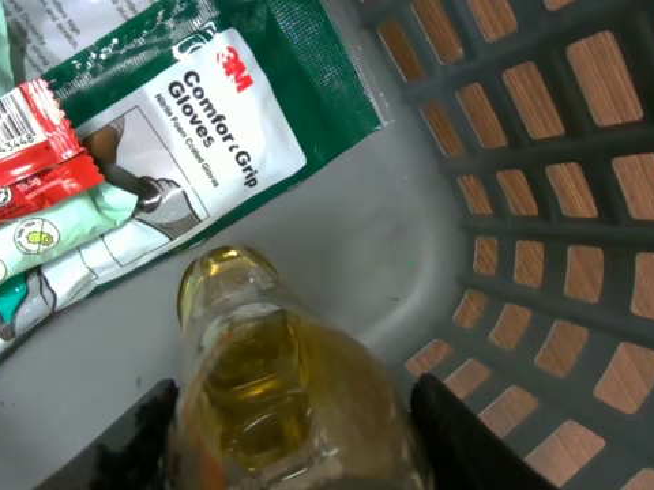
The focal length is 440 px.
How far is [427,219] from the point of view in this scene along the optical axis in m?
0.214

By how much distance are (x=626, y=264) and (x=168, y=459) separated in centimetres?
14.3

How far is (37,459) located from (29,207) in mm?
117

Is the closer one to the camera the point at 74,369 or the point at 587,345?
the point at 587,345

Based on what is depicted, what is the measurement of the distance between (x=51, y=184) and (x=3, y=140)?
0.054ft

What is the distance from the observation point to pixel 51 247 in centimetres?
13.9

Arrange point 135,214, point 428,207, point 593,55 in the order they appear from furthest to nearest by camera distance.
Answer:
point 428,207 > point 135,214 > point 593,55

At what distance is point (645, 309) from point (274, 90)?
0.145m

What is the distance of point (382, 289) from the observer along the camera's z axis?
21.5cm

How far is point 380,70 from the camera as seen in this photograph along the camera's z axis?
18.9 centimetres

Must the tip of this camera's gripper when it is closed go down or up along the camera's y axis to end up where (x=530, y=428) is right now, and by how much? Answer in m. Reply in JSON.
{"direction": "down", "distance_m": 0.025}

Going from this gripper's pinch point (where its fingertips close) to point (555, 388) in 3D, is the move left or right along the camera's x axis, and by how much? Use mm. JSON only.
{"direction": "right", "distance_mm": 81}

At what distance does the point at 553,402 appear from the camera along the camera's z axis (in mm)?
146

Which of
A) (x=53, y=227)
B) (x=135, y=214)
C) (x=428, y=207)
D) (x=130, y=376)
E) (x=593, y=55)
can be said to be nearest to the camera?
(x=593, y=55)

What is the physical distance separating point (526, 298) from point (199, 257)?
13.1 centimetres

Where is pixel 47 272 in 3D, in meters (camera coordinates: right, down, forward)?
(-0.099, 0.010, 0.149)

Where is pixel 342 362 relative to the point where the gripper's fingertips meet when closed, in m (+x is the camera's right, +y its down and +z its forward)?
(0.010, -0.008, 0.003)

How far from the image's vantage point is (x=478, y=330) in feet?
0.614

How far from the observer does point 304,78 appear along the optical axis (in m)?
0.178

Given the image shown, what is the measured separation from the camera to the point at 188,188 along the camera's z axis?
16.5 centimetres

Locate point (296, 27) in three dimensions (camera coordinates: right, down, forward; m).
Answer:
(-0.012, -0.086, 0.173)

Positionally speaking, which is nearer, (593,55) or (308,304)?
(593,55)

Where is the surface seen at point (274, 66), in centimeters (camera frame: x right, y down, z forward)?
(-2.1, -7.0, 17.2)

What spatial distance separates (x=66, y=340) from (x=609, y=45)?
20.6cm

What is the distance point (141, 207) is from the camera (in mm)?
159

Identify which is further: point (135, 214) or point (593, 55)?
point (135, 214)

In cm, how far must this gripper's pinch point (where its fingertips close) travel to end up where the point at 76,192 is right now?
9.3
